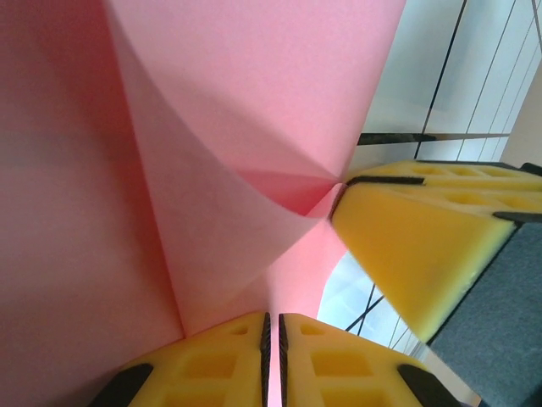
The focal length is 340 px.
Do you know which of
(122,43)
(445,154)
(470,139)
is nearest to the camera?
(122,43)

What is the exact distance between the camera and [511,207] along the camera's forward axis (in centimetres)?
8.6

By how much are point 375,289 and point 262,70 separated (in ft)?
0.52

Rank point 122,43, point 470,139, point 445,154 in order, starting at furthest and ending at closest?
point 470,139, point 445,154, point 122,43

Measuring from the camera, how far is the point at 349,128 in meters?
0.10

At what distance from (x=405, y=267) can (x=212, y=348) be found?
0.05 meters

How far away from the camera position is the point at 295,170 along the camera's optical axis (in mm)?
84

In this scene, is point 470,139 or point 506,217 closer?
point 506,217

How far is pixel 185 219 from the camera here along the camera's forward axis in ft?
0.20

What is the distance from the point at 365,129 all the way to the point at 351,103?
0.054 ft

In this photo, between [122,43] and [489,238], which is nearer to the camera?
[122,43]

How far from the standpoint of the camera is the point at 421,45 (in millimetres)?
119

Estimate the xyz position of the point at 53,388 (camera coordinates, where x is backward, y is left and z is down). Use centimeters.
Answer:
(-5.5, 3.6, 3.0)

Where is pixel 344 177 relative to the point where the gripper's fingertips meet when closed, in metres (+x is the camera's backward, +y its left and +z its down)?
(-0.013, -0.022, -0.043)

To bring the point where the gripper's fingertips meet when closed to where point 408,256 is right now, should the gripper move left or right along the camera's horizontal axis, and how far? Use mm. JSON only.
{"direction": "right", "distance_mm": 33}

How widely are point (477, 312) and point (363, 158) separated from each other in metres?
0.06

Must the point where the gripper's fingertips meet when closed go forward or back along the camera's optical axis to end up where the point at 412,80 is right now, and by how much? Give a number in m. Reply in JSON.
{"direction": "forward", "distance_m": 0.030}

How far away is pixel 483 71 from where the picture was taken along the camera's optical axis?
0.20 m

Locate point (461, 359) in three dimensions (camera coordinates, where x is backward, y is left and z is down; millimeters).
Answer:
(-83, -48, 39)

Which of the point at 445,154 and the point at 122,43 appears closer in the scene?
the point at 122,43

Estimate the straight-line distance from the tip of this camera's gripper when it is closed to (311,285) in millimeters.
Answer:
23

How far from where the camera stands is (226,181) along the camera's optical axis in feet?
0.21

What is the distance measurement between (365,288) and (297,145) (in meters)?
0.12

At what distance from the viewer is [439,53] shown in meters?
0.14

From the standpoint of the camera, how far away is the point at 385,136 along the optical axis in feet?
0.40

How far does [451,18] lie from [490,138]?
0.24 meters

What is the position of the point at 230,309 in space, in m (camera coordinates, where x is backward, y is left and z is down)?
(-0.081, 0.009, 0.025)
